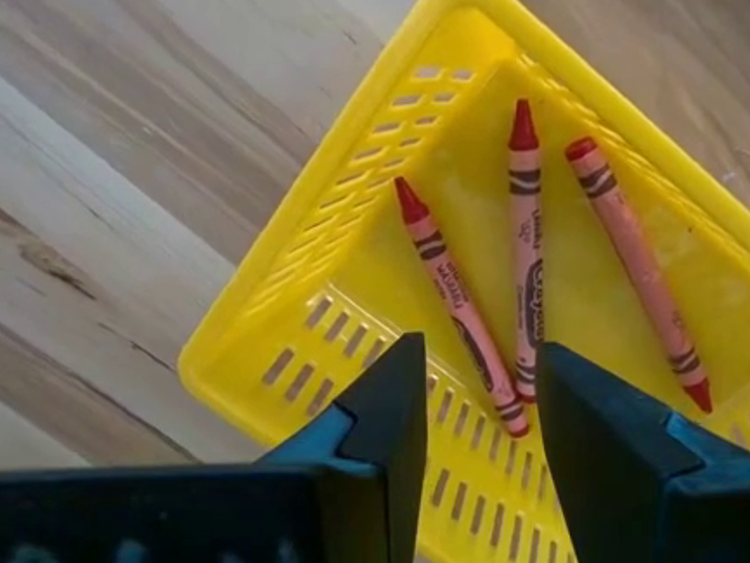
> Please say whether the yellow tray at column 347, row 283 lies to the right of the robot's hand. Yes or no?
no
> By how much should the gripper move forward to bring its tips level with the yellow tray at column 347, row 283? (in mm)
about 69 millimetres
